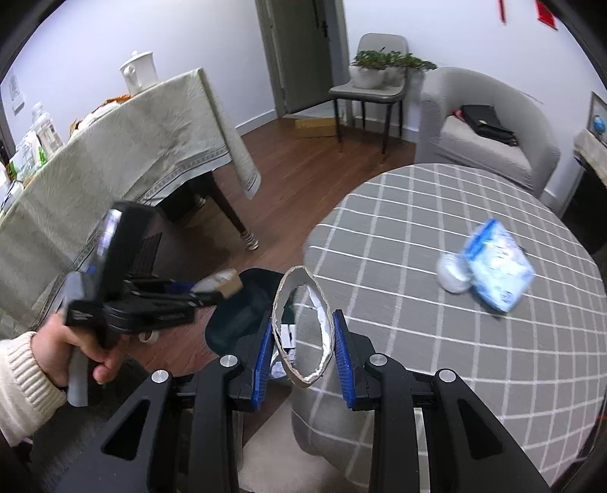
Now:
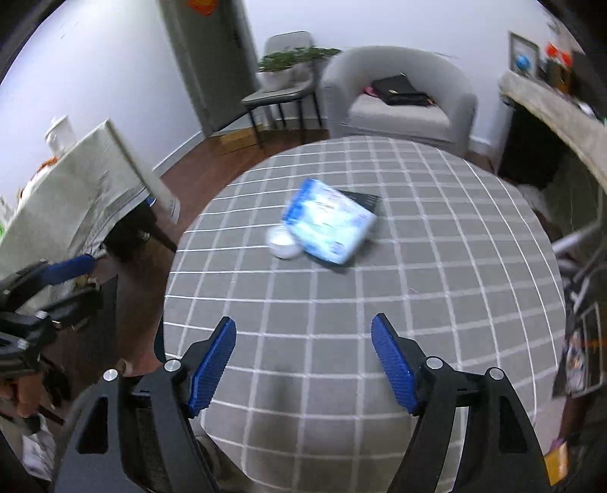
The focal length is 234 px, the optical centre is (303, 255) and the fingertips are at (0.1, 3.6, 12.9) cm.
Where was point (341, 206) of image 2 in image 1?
[514, 256]
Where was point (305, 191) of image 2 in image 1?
[488, 230]
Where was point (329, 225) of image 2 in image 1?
[501, 271]
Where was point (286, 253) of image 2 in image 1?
[456, 287]
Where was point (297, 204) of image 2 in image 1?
[479, 241]
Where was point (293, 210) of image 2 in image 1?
[474, 246]
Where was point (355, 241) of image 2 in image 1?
[520, 293]
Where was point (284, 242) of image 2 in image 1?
[459, 276]
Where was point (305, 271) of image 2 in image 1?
[471, 311]
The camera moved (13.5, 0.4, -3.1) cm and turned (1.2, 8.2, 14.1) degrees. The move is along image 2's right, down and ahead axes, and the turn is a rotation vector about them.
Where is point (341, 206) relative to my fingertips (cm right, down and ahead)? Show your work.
Match in image 1: (514, 256)
Lens distortion: too large to triangulate
Depth by eye ≈ 20.7 cm
Right of the camera = (x - centre x) * depth / focal length = (341 - 303) * 20.7 / 234 = 3.4 cm
Down from the camera = (y - centre y) * depth / focal length = (206 - 255) * 20.7 / 234 = -4.3 cm
From the fingertips = (right, down, depth) - fingertips = (3.4, -4.3, 20.7) - (0.1, 3.6, 12.9) = (3.3, -7.9, 7.8) cm
Is that point where the fingertips would close? no
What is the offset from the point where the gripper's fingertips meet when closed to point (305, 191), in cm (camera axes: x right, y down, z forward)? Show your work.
Match in image 1: (488, 230)
Lens distortion: too large to triangulate
Depth by eye ≈ 22.0 cm
Right of the camera ≈ 0.2 cm
Down from the camera ≈ -6.2 cm
From the fingertips = (right, down, depth) - fingertips = (0.2, -6.2, 22.0) - (0.1, 3.6, 12.9) = (0.1, -9.8, 9.1) cm
Is that point where the fingertips would close? no
